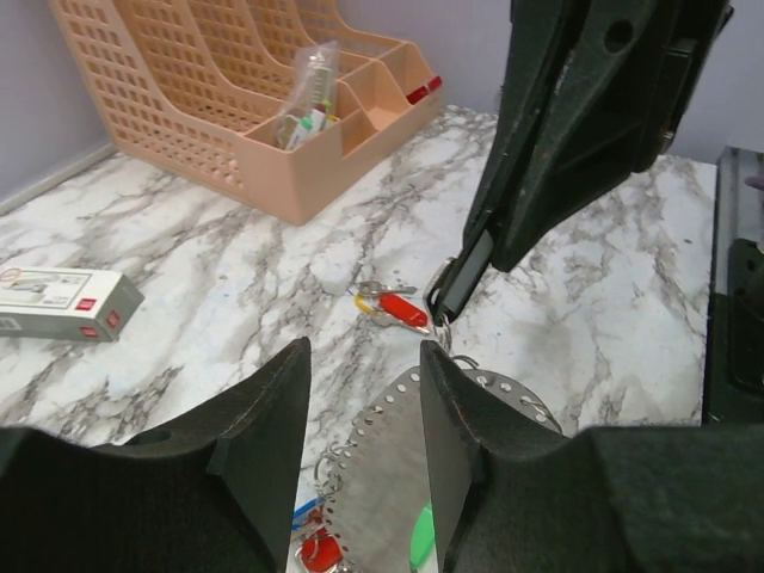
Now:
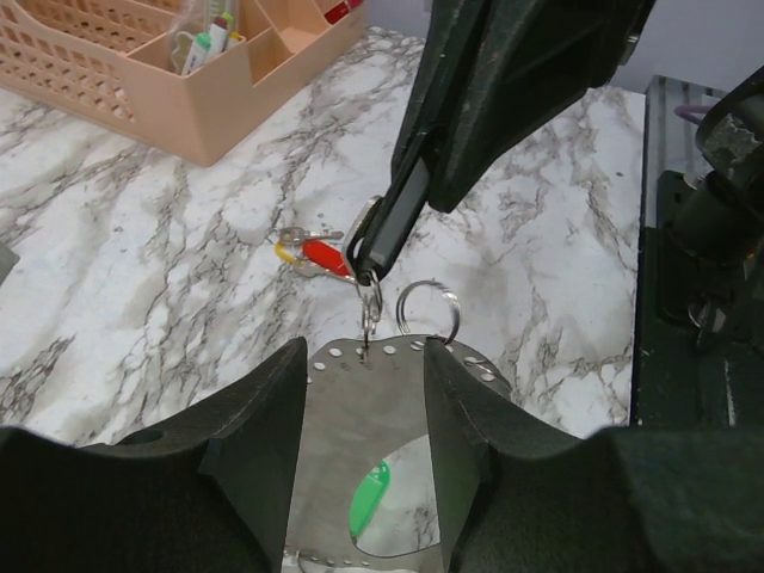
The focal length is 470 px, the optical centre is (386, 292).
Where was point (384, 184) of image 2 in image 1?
[456, 247]
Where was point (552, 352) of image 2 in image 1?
[614, 410]
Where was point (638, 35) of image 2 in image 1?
[673, 131]
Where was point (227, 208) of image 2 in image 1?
[314, 262]
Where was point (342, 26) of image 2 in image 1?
[421, 106]
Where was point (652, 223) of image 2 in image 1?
[723, 290]
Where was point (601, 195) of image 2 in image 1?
[668, 261]
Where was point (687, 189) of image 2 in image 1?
[759, 256]
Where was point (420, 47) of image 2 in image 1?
[493, 122]
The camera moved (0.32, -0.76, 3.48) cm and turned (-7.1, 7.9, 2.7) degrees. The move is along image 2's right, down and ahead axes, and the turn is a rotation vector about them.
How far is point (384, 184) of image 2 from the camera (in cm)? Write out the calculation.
Match in image 1: (456, 247)
Lens distortion: small
With the camera's turn undone = (456, 247) rotated by (7.1, -7.9, -2.7) degrees = (388, 186)
Disparity in x = 388 - 384 = 4 px, too small to triangulate
Estimated depth ≈ 44.1 cm
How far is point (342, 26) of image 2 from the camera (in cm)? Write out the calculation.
Match in image 1: (421, 106)
Lens distortion: small
With the camera's turn undone = (421, 106) rotated by (7.1, -7.9, -2.7) degrees = (345, 35)
Disparity in y = 35 - 26 = 9 px, too small to triangulate
Estimated depth ≈ 56.1 cm
